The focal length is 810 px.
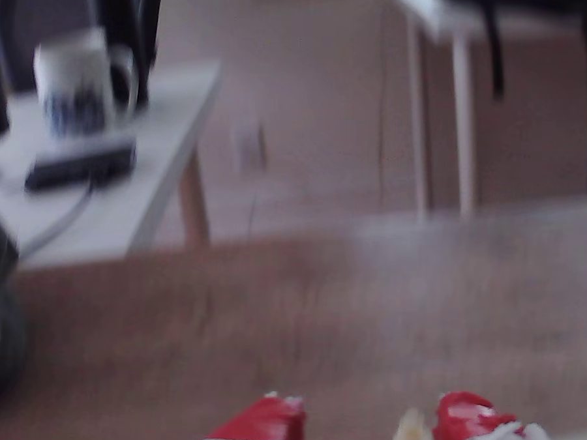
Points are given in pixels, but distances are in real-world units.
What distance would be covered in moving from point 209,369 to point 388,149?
155.0cm

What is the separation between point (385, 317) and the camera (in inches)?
18.69

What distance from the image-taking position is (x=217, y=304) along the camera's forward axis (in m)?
0.507

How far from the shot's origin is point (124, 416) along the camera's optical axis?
41.1 centimetres

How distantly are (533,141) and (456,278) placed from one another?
4.913ft

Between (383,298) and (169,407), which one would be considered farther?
(383,298)

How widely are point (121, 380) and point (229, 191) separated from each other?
5.098 feet

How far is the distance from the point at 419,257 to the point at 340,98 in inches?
55.15

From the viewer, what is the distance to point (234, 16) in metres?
1.817

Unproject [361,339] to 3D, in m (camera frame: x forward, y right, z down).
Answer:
(0.455, 0.038, 0.068)

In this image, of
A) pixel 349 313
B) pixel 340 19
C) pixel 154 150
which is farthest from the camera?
pixel 340 19

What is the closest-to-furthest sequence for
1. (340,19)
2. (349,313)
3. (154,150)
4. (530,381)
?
(530,381), (349,313), (154,150), (340,19)

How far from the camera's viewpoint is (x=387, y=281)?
0.511m

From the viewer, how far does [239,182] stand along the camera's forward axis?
1.975 meters

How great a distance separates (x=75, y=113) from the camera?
879 mm

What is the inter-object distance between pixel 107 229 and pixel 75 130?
0.884 ft

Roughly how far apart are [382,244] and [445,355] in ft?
0.466

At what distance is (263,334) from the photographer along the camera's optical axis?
0.469 metres

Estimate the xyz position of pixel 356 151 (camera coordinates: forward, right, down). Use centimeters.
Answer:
(195.1, 15.1, -16.7)

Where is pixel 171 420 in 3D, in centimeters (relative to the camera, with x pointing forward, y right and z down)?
(40.2, -6.4, 10.3)

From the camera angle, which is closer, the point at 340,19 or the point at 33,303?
the point at 33,303

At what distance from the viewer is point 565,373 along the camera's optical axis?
40.1 centimetres

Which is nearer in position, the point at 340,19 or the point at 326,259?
the point at 326,259
